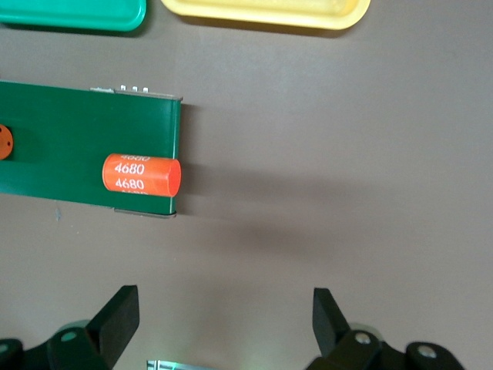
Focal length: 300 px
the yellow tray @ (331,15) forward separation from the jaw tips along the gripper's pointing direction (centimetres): 24.0
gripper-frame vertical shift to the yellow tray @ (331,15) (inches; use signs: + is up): +9.9
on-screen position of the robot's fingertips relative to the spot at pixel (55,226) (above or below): below
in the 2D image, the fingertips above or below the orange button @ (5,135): below
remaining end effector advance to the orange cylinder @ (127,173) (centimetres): 19.7
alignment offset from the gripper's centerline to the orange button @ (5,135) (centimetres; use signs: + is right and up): (-29.5, +9.9)
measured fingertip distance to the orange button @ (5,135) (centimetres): 38.5
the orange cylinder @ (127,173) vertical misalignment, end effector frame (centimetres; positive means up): +5.2
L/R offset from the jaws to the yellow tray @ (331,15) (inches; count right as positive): +4.7
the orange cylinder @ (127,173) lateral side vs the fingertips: left
